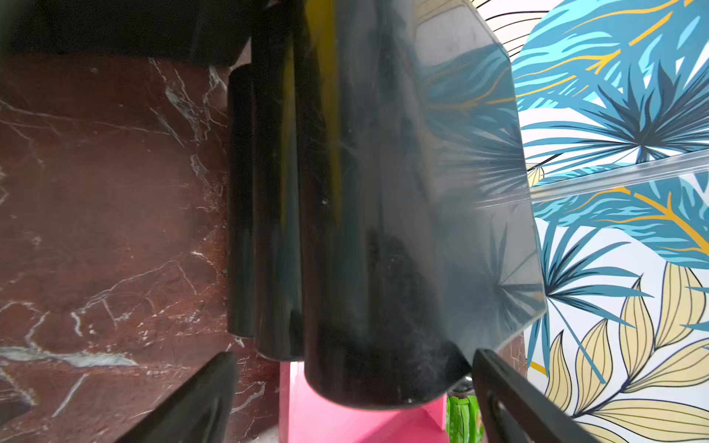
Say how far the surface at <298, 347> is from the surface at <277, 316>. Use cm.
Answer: 1.8cm.
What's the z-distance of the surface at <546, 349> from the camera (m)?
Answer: 0.657m.
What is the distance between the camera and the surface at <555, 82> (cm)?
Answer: 39.7cm.
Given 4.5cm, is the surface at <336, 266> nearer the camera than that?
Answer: No.
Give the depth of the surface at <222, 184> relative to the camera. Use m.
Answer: 0.222m.
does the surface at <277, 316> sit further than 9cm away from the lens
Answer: Yes.
